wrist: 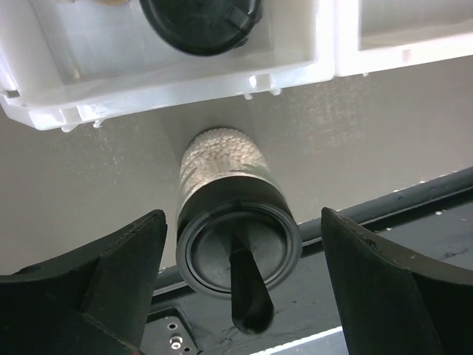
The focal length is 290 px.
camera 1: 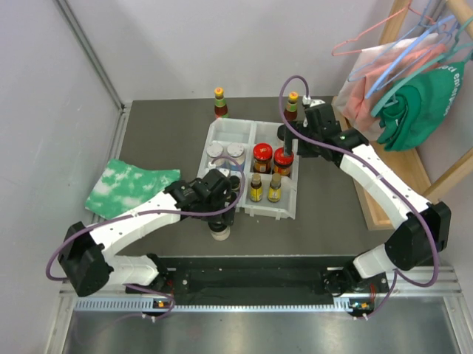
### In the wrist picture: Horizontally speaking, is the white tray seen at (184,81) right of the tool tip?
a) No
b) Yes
a

